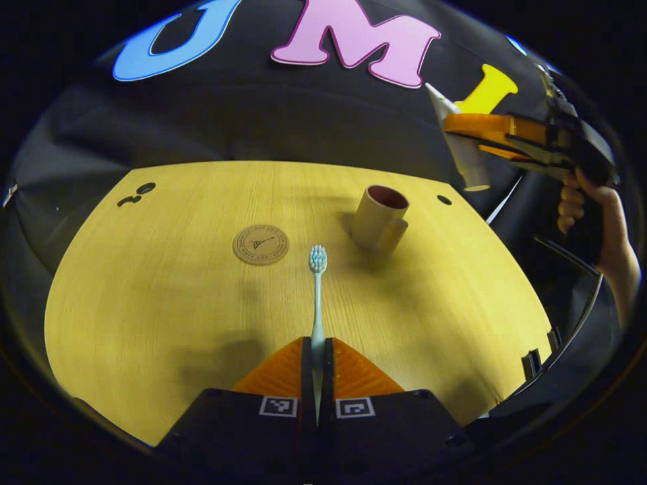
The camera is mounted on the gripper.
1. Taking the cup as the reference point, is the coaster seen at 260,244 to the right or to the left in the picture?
Left.
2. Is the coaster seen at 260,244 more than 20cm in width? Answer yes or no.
No.
